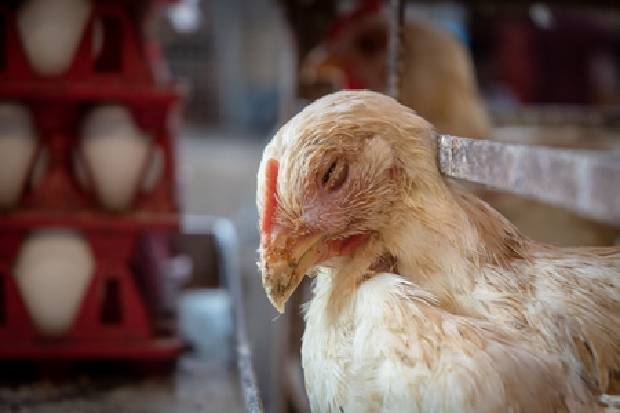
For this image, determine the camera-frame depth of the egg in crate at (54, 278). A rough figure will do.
0.60 m
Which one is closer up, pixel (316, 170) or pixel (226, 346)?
pixel (316, 170)
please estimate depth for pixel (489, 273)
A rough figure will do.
0.40 m
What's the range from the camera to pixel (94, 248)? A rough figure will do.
0.62 m
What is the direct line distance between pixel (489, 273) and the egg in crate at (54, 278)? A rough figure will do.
0.28 m
